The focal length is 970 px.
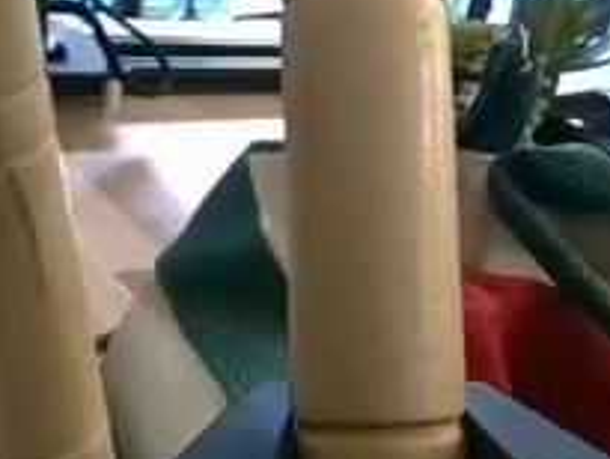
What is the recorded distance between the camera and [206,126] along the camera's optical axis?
624mm

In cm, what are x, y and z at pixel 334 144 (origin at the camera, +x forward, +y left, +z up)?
(9.1, -0.3, 0.8)

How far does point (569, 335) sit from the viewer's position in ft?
0.629

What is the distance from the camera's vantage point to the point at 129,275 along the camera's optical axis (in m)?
0.426

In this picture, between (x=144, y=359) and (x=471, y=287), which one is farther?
(x=471, y=287)

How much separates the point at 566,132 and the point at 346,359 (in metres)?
0.685

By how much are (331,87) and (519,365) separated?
114 millimetres

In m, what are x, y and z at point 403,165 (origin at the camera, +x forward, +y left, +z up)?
(0.091, -0.009, 0.006)

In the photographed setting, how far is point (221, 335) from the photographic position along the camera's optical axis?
0.549ft

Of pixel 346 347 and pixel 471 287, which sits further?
pixel 471 287

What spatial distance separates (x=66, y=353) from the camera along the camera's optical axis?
115 mm

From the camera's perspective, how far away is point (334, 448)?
8.9cm

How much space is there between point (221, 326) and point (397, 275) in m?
0.082

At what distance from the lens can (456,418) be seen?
9.2cm

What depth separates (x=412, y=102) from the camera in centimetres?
9.1
